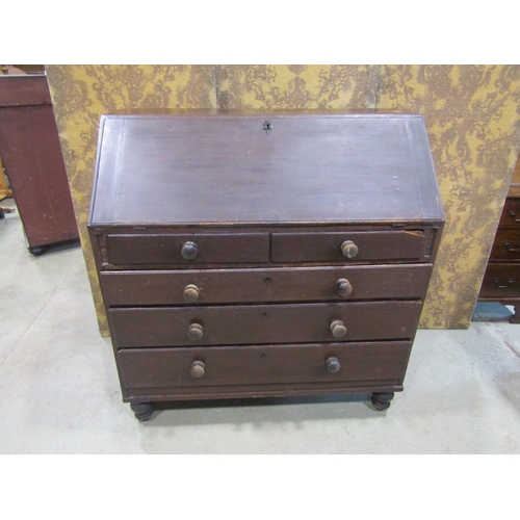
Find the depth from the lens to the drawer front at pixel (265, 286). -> 5.1ft
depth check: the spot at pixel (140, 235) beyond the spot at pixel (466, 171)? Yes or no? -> no
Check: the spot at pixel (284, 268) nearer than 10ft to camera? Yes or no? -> yes
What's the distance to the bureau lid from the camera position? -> 5.0ft
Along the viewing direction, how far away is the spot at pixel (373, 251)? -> 5.0ft
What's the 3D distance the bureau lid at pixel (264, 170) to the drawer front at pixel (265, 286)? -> 1.2ft
